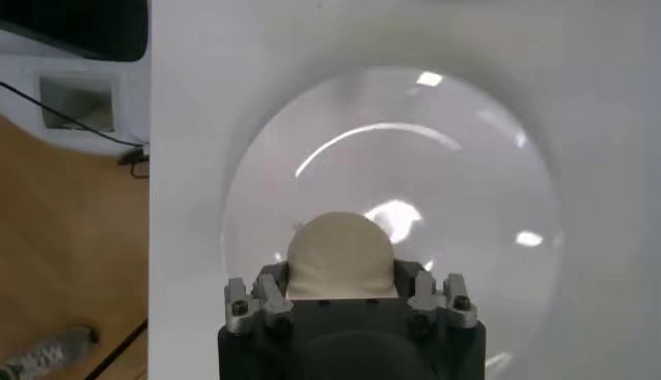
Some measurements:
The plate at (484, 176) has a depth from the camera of 33.1 cm.
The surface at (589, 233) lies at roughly 34.7 cm from the camera.
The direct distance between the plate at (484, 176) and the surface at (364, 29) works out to 18.5 cm.
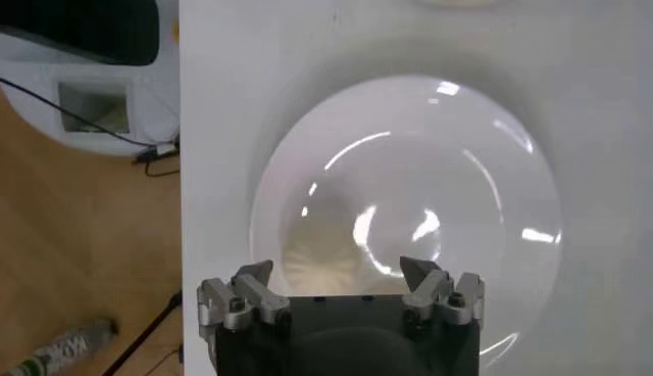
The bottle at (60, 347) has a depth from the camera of 103.3 cm.
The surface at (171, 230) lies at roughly 109.5 cm from the camera.
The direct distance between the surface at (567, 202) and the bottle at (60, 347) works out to 136.5 cm.
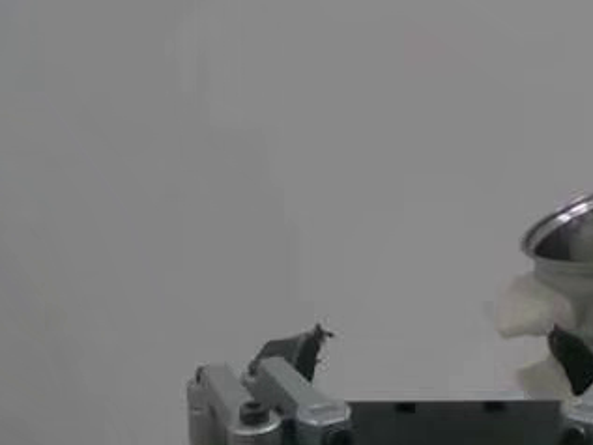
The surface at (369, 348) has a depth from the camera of 69.4 cm.
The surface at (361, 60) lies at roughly 65.5 cm from the camera.
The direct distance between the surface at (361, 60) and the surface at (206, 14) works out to 16.6 cm.
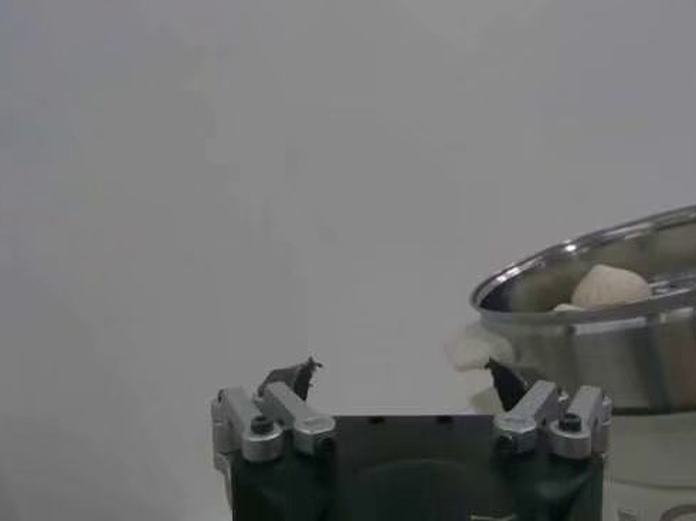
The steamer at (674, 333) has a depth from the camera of 26.4 cm.
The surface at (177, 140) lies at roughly 64.0 cm from the camera.
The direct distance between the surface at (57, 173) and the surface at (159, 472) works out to 42.6 cm.
